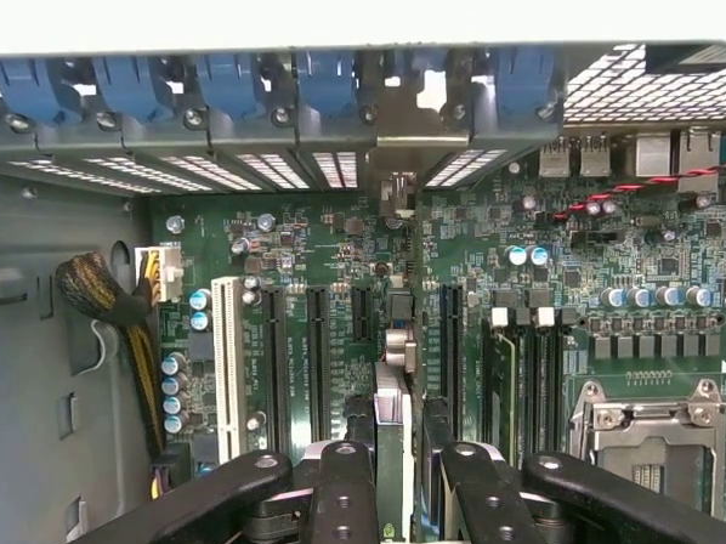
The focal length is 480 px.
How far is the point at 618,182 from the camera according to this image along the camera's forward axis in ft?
0.696

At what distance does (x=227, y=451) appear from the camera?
0.697 feet

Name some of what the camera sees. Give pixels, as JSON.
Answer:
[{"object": "gpu", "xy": [393, 379]}]

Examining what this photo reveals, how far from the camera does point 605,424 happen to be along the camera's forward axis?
0.726 ft

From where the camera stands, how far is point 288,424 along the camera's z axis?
22.4cm

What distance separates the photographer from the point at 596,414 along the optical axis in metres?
0.222

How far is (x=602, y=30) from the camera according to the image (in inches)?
2.71

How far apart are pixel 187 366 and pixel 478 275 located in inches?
5.58

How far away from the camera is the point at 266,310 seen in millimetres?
215

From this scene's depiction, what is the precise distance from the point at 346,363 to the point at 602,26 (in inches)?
7.02

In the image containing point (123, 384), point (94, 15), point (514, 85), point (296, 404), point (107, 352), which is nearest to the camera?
point (94, 15)

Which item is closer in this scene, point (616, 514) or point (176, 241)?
point (616, 514)

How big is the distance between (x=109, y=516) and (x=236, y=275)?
0.110m

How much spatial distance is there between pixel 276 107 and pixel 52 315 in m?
0.110

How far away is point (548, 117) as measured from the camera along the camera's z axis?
11.1cm

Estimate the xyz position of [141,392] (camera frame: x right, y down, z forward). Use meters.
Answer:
(-0.099, 0.054, 0.212)

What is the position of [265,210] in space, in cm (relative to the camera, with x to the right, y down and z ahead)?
(-4.5, -2.8, 22.0)

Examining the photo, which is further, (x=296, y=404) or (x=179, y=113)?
(x=296, y=404)
